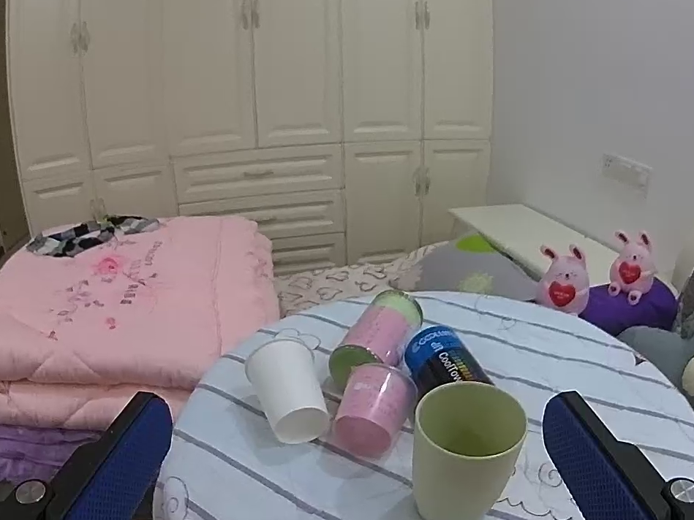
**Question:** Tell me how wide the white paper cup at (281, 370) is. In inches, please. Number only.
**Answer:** 2.3

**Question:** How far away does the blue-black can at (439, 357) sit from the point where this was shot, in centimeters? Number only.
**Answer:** 42.5

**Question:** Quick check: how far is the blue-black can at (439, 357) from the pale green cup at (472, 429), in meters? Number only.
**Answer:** 0.112

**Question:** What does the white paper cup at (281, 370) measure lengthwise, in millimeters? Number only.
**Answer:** 101

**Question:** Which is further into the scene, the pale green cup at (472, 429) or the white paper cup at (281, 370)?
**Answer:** white paper cup

